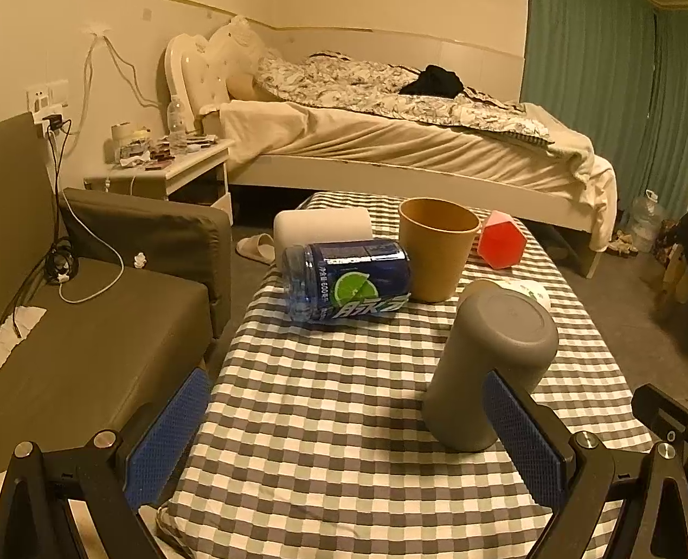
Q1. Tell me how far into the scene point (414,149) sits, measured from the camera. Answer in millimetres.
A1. Depth: 1228 millimetres.

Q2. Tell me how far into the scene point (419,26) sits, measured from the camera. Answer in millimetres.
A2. Depth: 2060 millimetres.

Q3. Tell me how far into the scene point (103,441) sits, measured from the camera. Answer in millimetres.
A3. Depth: 62 millimetres.

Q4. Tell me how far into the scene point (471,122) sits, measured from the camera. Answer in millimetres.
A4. Depth: 1161 millimetres.

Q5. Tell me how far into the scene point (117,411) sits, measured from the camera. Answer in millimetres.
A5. Depth: 401 millimetres.

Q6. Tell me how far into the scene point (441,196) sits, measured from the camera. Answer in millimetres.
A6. Depth: 1287 millimetres.

